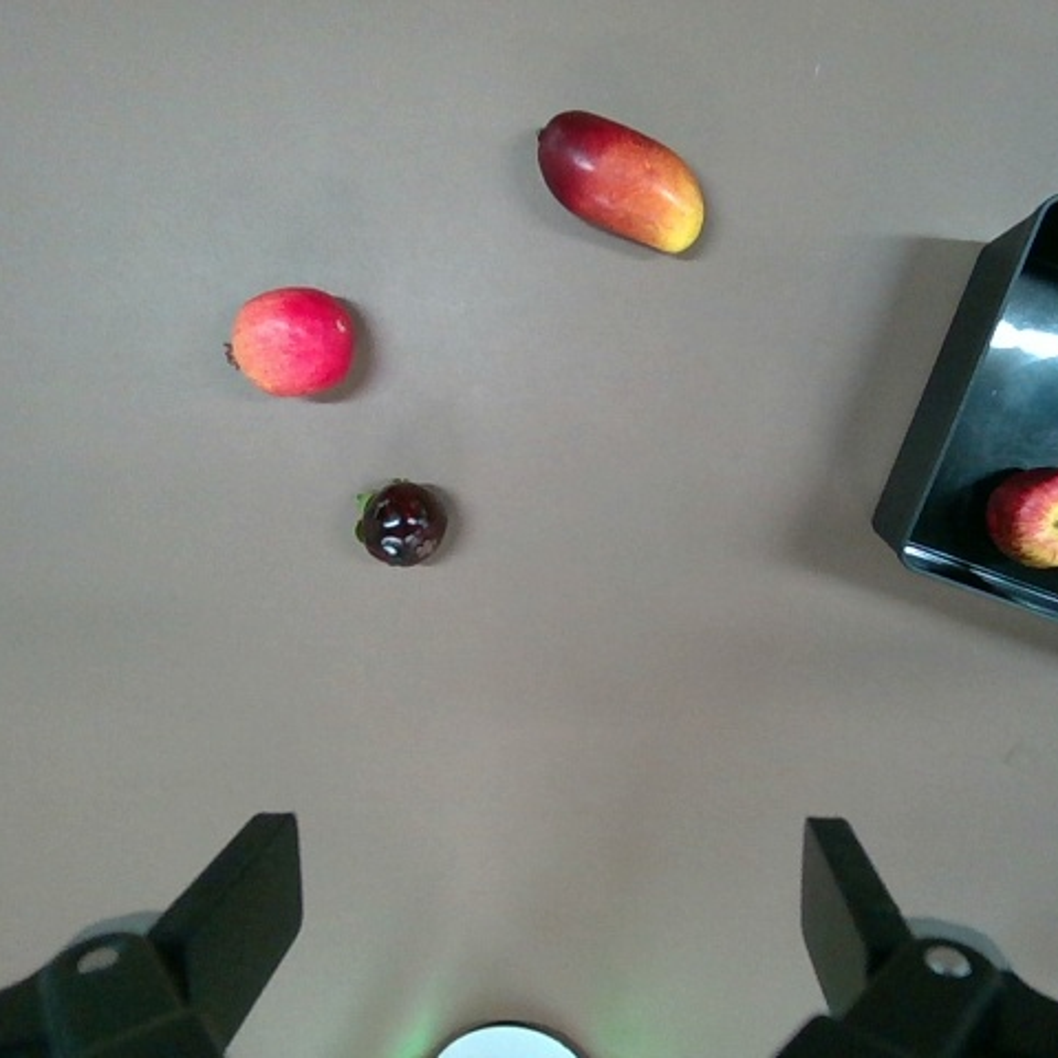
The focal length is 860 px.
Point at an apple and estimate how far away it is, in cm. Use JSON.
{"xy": [1045, 516], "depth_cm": 56.9}
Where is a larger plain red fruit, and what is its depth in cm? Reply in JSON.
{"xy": [292, 340], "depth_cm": 55.8}
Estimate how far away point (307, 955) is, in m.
0.715
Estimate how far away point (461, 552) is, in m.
0.650
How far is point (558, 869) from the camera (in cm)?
69.5
